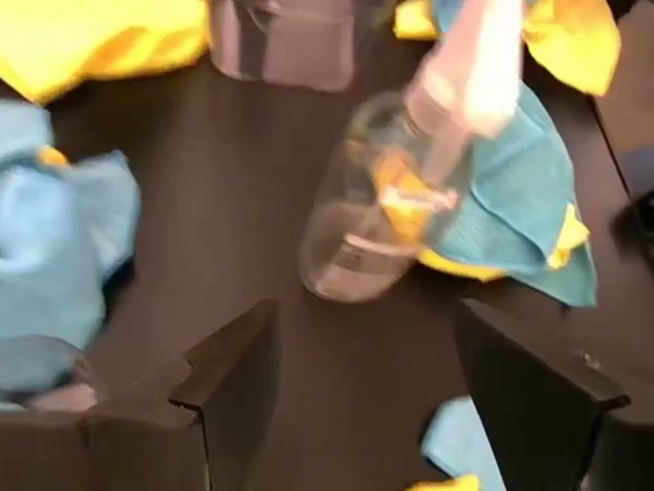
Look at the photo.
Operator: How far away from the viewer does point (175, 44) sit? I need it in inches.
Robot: It's 16.3 inches away.
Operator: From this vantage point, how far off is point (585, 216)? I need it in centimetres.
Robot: About 45.6 centimetres.
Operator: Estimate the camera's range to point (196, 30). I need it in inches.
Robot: That's 16.5 inches.
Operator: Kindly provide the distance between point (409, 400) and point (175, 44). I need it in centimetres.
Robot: I get 37.9 centimetres.
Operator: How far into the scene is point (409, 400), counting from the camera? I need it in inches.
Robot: Around 13.6 inches.
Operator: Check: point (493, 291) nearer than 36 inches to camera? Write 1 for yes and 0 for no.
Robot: 1
